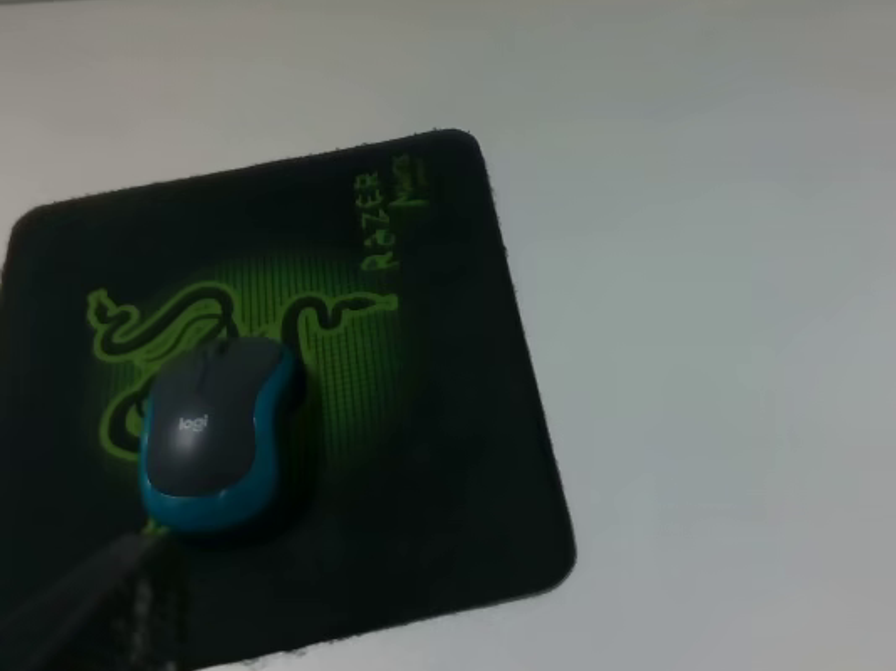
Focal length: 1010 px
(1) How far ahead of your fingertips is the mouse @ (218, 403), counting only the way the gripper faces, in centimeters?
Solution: ~26.4 cm
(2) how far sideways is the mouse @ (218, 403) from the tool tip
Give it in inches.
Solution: Left: 5.1 in
